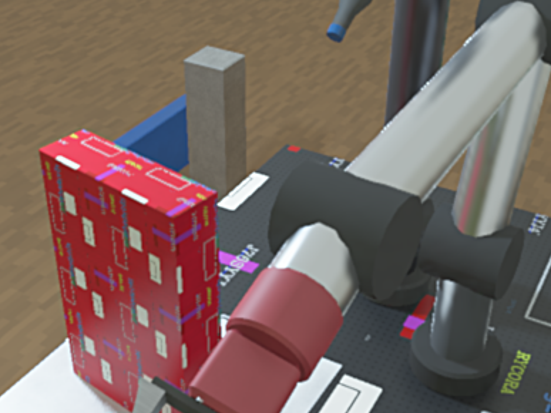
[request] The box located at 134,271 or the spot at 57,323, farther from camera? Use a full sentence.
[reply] Of the box located at 134,271 and the spot at 57,323, the one with the larger depth is the spot at 57,323.
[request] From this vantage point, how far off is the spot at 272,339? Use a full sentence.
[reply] From the lens, the spot at 272,339 is about 568 mm away.
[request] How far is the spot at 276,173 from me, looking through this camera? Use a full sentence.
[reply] Along the camera's viewing axis, the spot at 276,173 is 1411 mm out.
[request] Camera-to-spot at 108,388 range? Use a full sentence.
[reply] The range from the camera to the spot at 108,388 is 982 mm.
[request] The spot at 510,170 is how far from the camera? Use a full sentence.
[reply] The z-distance from the camera to the spot at 510,170 is 879 mm.
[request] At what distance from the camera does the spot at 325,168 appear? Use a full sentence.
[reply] From the lens, the spot at 325,168 is about 649 mm away.
